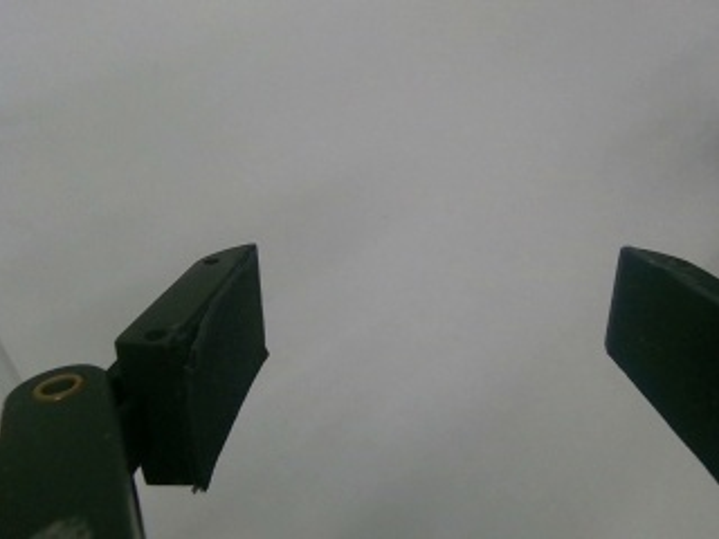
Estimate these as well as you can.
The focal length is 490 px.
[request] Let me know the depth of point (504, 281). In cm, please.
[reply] About 22.8 cm
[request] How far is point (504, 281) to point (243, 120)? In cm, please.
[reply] About 14.1 cm
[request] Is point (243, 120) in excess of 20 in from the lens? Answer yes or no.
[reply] No
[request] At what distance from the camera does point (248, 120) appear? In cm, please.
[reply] About 22.2 cm
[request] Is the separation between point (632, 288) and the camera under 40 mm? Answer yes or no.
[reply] No
